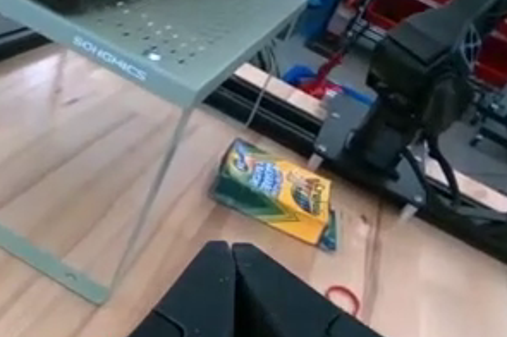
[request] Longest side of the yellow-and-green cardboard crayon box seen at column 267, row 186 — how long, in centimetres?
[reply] 10.5 centimetres.
